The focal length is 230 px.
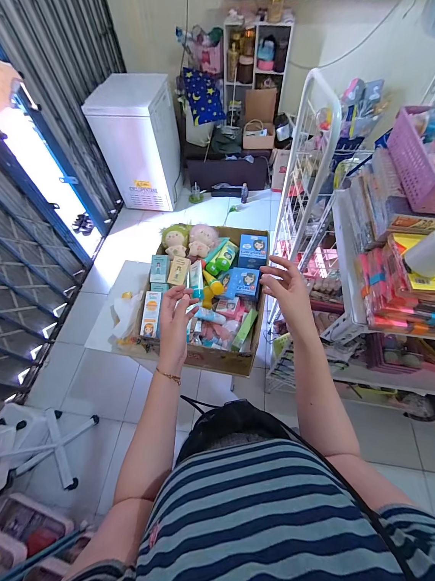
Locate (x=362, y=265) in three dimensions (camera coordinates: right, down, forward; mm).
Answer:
(303, -51, 490)

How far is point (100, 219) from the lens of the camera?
76.59 inches

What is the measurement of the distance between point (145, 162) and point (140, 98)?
1.452ft

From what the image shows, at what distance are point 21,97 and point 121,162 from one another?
668 millimetres

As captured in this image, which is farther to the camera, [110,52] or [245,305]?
[110,52]

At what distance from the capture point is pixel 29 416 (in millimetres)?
1144

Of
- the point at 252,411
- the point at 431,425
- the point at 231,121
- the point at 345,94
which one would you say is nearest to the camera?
the point at 252,411

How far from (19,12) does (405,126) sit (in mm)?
1906

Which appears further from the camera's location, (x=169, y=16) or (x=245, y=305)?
(x=169, y=16)

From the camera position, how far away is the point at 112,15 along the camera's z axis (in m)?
1.780

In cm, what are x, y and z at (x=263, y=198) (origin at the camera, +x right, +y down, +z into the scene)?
(43.7, -88.3, 225.0)

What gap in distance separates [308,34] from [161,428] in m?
2.699

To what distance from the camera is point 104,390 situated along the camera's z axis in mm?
1529

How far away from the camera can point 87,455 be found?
48.32 inches

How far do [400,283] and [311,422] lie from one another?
0.893ft

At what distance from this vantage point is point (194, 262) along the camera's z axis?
0.722 m

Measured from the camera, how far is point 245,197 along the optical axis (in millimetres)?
2123

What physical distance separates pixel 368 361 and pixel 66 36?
244.5 centimetres

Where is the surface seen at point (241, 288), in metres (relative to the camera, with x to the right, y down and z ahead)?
(0.073, -0.006, 0.708)

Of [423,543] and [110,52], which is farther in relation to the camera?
[110,52]

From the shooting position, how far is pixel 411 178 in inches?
16.52

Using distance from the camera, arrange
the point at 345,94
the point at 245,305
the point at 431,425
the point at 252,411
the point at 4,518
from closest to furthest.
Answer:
the point at 252,411, the point at 245,305, the point at 4,518, the point at 431,425, the point at 345,94

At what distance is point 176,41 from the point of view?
6.133 feet
